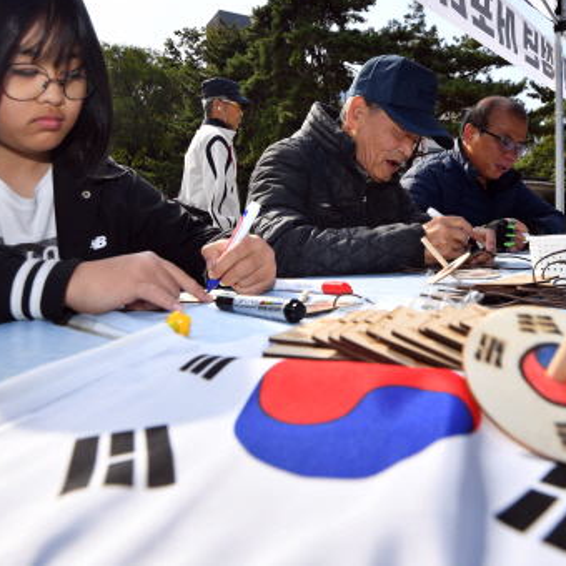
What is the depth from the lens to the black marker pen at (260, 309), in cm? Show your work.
Edge pixels: (215, 303), (306, 312)
Actual size across the line of sight ≈ 14.3 cm
Size in pixels = √((306 − 215)² + (312 − 303)²) = 91 px
Focal length ≈ 490 px
Depth = focal length × actual size ÷ size in pixels = 490 × 14.3 ÷ 91 = 77.0 cm
